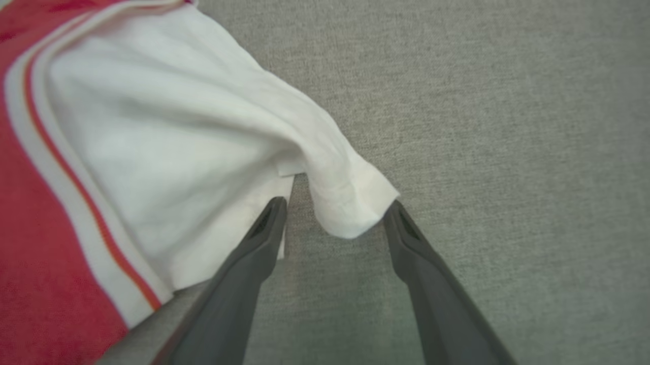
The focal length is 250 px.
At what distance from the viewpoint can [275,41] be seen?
0.370 ft

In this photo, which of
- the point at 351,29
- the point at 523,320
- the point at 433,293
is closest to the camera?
the point at 433,293

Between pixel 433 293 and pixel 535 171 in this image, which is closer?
pixel 433 293

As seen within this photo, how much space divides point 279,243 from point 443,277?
0.178ft

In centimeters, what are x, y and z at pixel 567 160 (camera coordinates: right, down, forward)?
(10.5, -0.9, 10.4)

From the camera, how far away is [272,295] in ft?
0.318

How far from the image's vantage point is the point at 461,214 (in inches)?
3.95

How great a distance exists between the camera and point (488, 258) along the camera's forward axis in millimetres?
98

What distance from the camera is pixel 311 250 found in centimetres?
9.9

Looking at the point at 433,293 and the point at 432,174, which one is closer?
the point at 433,293

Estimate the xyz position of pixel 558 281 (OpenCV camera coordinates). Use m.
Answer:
(0.094, 0.040, 0.096)

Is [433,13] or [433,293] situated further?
[433,13]

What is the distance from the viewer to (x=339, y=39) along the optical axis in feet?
0.370

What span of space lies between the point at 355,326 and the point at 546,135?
0.114m

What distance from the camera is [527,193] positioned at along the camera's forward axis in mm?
102

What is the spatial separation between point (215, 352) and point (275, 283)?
0.043m

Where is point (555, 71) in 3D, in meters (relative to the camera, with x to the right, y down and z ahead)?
(0.107, -0.051, 0.111)

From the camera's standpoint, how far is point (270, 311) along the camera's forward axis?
3.78 inches

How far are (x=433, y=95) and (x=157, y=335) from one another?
0.505ft

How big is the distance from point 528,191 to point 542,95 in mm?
45

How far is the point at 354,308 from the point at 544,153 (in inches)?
4.05

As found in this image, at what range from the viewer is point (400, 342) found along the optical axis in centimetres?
9.3

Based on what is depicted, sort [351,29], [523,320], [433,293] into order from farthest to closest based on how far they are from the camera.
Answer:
[351,29] > [523,320] > [433,293]
